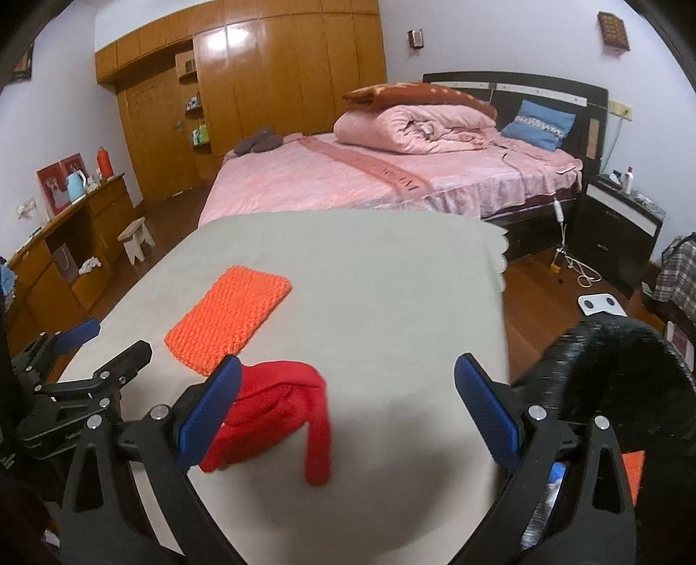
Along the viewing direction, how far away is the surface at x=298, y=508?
5.2 in
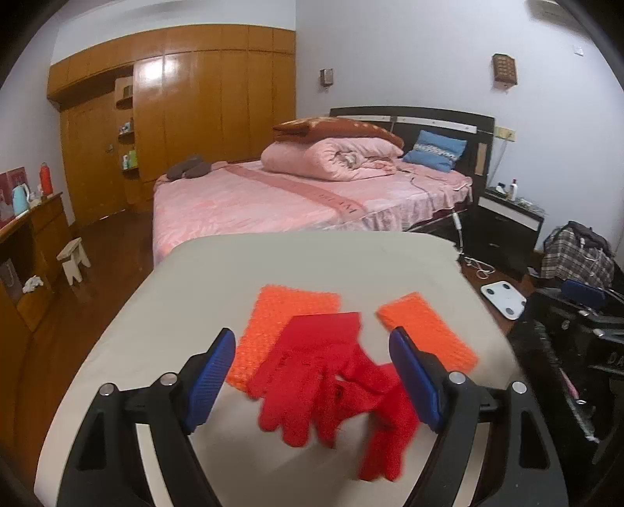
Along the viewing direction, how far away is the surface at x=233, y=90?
95.5 in
